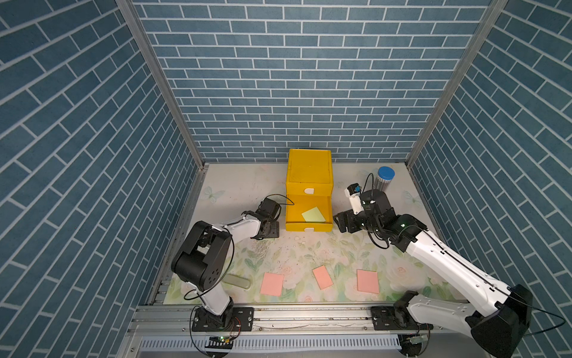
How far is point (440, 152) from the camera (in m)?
1.014
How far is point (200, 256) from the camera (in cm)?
48.7
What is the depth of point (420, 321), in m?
0.618
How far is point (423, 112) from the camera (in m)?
1.032
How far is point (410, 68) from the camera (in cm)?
88.2
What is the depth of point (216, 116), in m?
1.050
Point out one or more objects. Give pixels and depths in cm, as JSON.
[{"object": "translucent green eraser block", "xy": [244, 283], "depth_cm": 80.0}]
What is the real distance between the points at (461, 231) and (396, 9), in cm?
86.1
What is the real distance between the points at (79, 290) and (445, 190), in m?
1.317
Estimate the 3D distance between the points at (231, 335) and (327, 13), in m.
1.113
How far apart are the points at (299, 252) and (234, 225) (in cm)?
41.9
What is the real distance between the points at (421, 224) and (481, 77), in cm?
66.0
